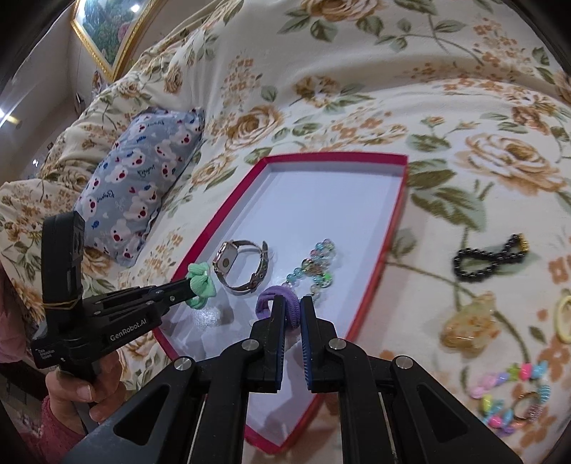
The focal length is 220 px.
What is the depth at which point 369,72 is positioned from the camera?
0.32 m

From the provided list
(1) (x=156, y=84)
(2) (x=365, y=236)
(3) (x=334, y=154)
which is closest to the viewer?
(2) (x=365, y=236)

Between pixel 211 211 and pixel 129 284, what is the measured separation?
284 mm

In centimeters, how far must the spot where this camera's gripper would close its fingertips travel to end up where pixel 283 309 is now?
2.1

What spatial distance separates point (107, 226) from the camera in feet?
1.43

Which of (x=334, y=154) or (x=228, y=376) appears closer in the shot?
(x=228, y=376)

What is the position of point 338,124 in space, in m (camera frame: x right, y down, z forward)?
(0.089, -0.221, 0.353)

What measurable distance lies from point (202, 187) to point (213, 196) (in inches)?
3.56

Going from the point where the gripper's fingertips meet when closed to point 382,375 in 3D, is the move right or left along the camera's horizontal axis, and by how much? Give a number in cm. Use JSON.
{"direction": "right", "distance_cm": 3.3}

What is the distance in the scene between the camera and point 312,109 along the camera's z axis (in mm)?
409

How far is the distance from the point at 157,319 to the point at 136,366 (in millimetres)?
291

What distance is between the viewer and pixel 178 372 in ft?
0.20

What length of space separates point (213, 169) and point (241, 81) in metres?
0.25

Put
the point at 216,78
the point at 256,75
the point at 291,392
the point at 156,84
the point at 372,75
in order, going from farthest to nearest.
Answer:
the point at 156,84 > the point at 216,78 > the point at 256,75 > the point at 372,75 > the point at 291,392

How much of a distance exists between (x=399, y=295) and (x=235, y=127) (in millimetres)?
559

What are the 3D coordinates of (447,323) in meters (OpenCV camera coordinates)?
(0.110, 0.055, 0.117)

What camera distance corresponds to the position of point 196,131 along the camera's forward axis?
2.000 ft

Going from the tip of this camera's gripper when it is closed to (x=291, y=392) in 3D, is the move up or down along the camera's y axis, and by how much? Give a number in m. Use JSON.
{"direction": "down", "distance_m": 0.075}

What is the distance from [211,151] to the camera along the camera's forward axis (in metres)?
0.57

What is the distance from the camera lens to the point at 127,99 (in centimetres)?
54.8

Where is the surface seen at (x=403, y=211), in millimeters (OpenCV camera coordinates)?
(112, -33, 195)

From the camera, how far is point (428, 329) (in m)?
0.12

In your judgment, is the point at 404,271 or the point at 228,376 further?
the point at 404,271

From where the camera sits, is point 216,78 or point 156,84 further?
point 156,84

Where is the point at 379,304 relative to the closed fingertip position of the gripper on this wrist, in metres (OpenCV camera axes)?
(0.067, 0.009, 0.023)

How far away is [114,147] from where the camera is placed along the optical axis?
19.56 inches

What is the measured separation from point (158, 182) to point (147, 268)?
28.9 cm
